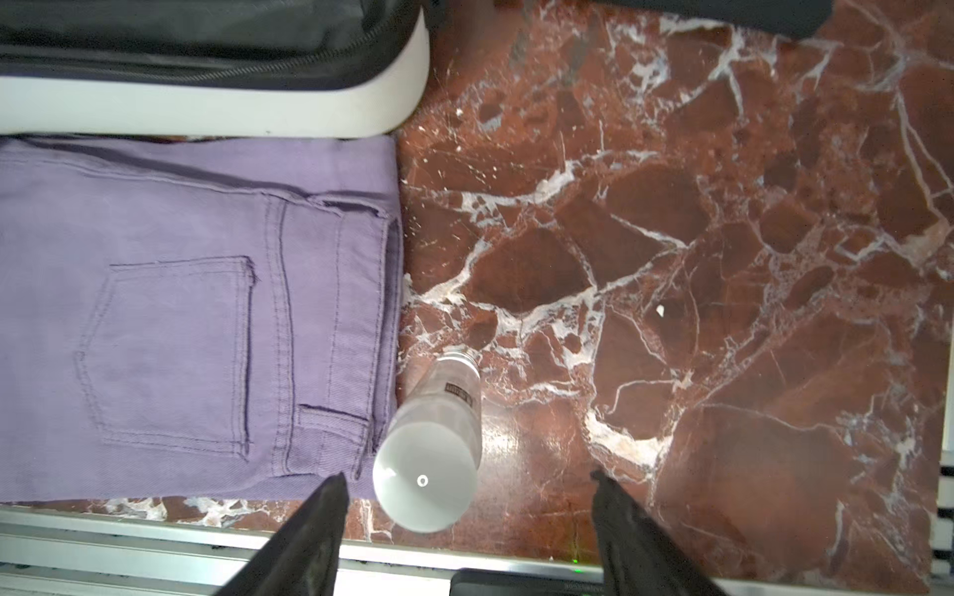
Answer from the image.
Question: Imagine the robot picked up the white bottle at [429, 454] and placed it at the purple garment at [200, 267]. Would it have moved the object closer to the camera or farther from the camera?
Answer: farther

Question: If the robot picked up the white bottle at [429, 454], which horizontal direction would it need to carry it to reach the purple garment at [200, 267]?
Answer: left

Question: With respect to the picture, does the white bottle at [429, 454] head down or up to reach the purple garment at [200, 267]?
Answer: up

